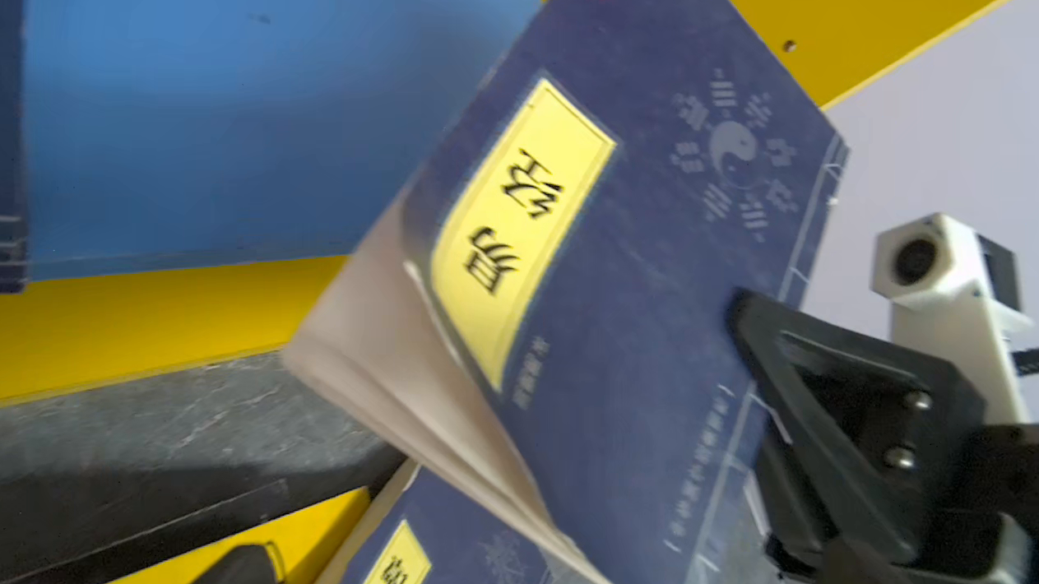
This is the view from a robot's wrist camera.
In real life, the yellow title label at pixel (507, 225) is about 72 millimetres long.
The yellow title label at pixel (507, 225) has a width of 29 millimetres.
